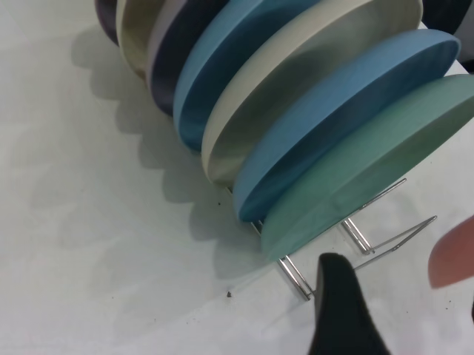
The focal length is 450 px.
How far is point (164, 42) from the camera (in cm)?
30.9
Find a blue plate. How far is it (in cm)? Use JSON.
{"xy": [413, 58], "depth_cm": 26.2}
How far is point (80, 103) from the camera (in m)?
0.39
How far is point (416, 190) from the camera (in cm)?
50.8
